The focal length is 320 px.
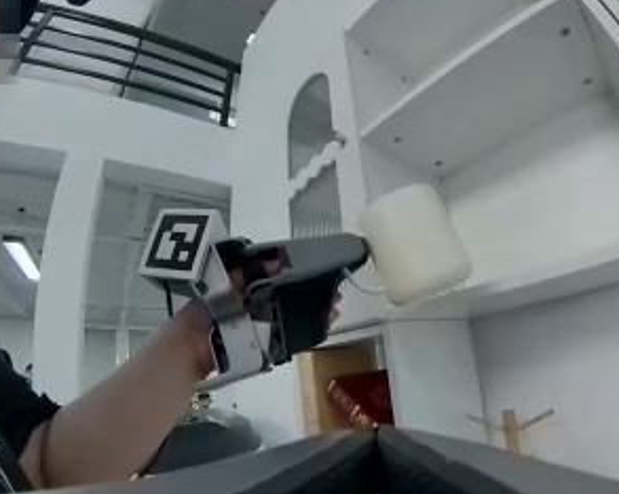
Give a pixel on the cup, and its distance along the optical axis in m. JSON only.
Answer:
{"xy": [415, 239], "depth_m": 0.271}

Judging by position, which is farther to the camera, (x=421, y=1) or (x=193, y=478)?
(x=421, y=1)

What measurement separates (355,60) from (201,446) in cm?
105.3

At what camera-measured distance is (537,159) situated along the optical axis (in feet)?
1.554

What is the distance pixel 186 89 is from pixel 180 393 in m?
2.678

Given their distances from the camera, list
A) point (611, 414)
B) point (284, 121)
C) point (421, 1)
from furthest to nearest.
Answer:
1. point (284, 121)
2. point (421, 1)
3. point (611, 414)

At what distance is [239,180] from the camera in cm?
188.6

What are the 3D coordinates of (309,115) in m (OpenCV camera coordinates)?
(-0.006, -0.294, 0.698)

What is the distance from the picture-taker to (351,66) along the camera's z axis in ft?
2.000

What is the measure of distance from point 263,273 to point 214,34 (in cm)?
447.3

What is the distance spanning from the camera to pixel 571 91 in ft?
1.270

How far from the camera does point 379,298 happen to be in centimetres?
43.6

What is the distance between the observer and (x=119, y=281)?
366.5cm

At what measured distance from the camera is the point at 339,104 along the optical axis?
0.593m

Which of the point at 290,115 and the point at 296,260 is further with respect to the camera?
the point at 290,115

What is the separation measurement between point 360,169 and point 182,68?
2.496 metres

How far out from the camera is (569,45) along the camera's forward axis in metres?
0.314

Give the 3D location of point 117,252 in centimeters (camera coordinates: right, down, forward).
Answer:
(-180.2, 2.7, 289.0)
